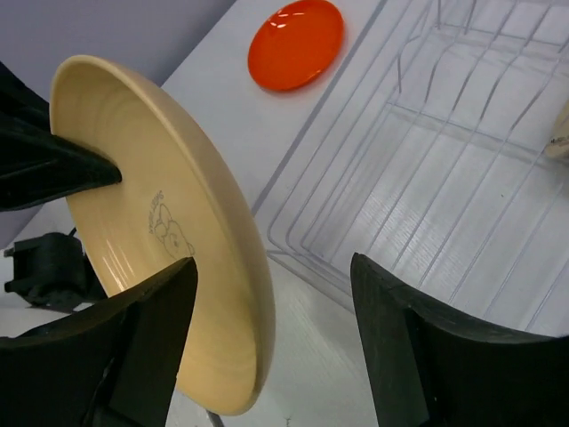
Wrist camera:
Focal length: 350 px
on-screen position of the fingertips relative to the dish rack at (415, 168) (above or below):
Below.
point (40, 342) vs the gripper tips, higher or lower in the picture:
Lower.
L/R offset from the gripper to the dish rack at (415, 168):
14.8 centimetres right.
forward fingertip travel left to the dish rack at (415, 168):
20.5 centimetres.
